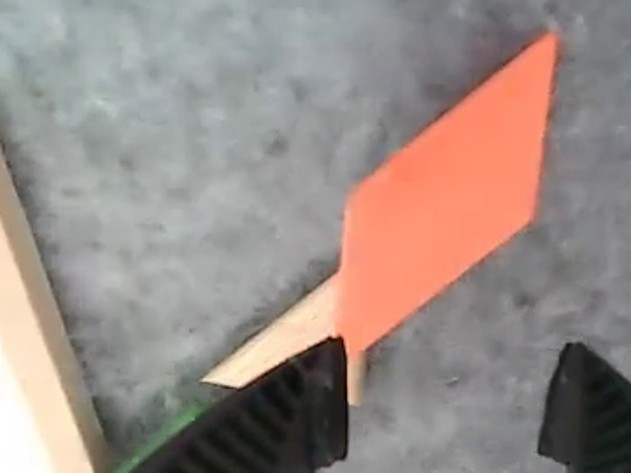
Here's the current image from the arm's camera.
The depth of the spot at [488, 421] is 18 cm.
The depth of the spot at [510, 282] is 17 cm.
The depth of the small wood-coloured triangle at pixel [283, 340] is 17 cm.
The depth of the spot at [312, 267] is 17 cm.
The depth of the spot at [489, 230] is 15 cm.
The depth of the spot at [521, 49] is 15 cm.
